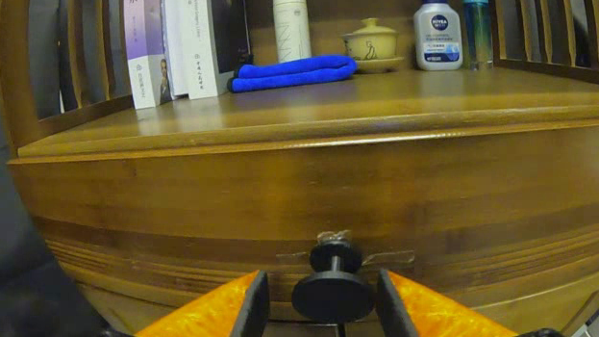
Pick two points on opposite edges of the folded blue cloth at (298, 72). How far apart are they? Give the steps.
Real size ≈ 13.2 cm
Edge pixels: (232, 80), (357, 65)
Size in the image = sqrt((357 - 232)^2 + (80 - 65)^2) = 126 px
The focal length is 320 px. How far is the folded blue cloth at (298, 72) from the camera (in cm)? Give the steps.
Distance = focal length * real size / size in the image = 320 * 13.2 / 126 = 33.5 cm
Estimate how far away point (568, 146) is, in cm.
12.8
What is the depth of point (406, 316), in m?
0.096
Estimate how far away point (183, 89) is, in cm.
32.3
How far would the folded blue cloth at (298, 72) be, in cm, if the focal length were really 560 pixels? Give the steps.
Distance = focal length * real size / size in the image = 560 * 13.2 / 126 = 58.7 cm
